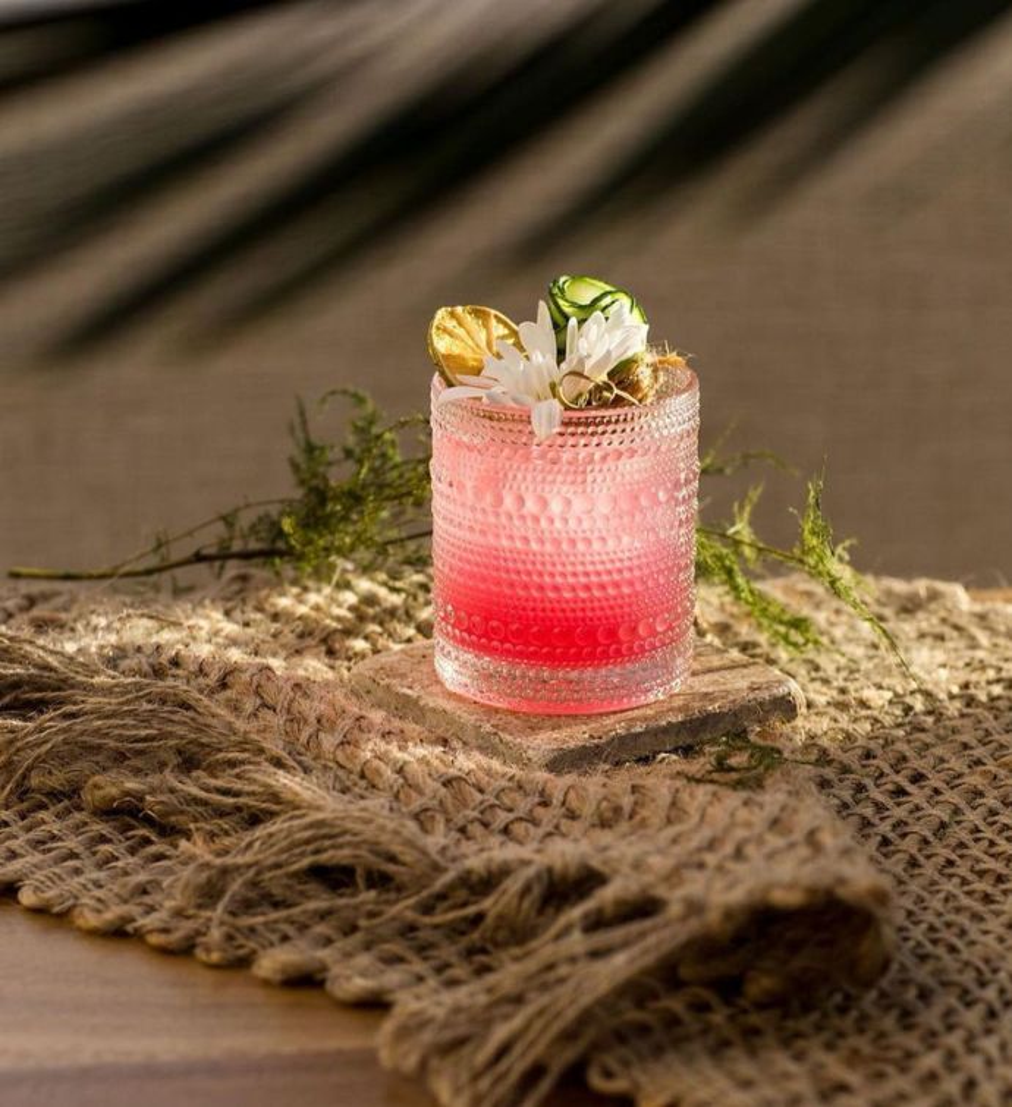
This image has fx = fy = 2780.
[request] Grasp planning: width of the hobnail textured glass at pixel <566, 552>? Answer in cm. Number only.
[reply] 8.1
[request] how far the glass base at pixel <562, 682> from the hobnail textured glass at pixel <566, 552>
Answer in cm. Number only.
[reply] 4.3
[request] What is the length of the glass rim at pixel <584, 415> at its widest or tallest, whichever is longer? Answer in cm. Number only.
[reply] 8.0
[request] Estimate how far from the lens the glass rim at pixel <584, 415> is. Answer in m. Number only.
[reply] 0.831
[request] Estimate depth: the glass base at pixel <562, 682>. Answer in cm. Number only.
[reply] 86.3
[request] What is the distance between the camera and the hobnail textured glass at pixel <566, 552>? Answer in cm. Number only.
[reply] 85.0
